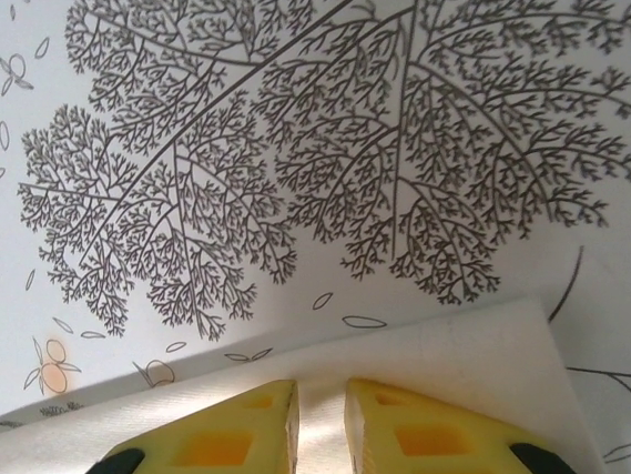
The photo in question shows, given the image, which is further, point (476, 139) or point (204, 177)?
point (204, 177)

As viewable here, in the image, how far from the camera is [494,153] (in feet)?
0.233

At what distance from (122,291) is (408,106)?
8.7cm

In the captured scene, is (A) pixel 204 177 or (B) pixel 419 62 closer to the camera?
(B) pixel 419 62

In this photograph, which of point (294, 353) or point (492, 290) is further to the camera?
point (294, 353)

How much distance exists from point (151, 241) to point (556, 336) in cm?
9.0

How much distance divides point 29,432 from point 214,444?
4.10 inches

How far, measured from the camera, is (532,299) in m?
0.074

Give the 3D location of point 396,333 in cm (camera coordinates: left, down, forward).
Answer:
(-1.6, 1.9, 8.6)

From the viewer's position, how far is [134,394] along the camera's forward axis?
0.124 meters

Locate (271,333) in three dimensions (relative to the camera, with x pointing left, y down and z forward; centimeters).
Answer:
(1.0, 2.2, 9.9)

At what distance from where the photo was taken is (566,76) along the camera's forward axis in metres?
0.064

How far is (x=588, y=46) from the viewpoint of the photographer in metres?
0.062

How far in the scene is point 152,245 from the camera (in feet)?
0.349

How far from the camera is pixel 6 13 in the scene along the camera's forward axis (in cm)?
10.6

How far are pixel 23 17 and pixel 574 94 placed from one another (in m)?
0.121

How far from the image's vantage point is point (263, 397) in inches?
3.22

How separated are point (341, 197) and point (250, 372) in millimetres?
50

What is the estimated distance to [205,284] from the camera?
0.337 ft

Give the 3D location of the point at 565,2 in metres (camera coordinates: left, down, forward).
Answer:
(-0.036, -0.034, 0.062)

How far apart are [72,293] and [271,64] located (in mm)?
88
